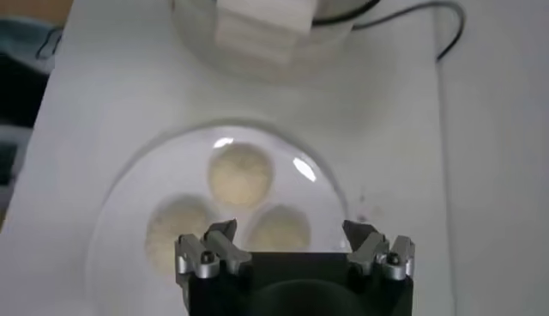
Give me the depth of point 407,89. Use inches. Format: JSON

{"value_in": 16.4}

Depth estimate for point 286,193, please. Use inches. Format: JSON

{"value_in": 14.4}

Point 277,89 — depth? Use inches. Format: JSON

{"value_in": 15.2}

